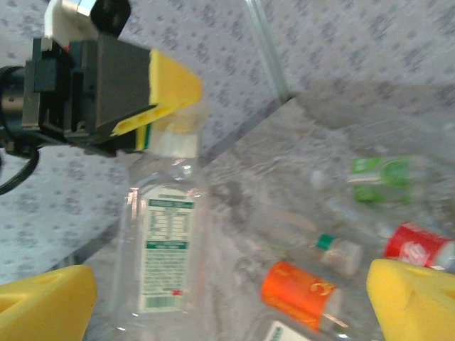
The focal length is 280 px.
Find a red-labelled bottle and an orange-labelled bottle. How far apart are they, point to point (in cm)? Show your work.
Red-labelled bottle: at (420, 245), depth: about 29.2 cm
Orange-labelled bottle: at (298, 292), depth: about 31.0 cm
Difference across the image: about 13.7 cm
Depth difference = 31.0 - 29.2 = 1.8 cm
Distance = sqrt(difference across the image^2 + depth difference^2) = sqrt(13.7^2 + 1.8^2) = 13.8 cm
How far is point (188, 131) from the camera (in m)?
0.21
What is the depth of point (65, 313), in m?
0.08
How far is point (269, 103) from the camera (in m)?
0.85
